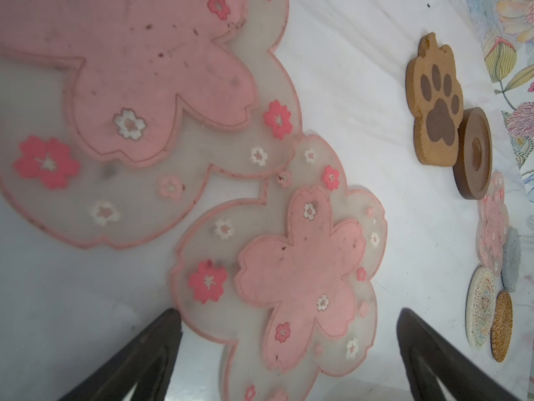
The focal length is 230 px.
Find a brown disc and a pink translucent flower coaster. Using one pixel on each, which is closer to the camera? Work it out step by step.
Brown disc: at (473, 167), depth ≈ 28.5 cm
Pink translucent flower coaster: at (157, 87), depth ≈ 9.2 cm
Compare the depths: 9.2 < 28.5
Closer: pink translucent flower coaster
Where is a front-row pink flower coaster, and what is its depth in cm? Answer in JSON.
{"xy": [273, 291], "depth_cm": 12.4}
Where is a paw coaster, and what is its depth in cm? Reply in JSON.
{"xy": [433, 88], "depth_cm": 22.2}
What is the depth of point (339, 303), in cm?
15.5
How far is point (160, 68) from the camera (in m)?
0.092
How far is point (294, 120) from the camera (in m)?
0.131
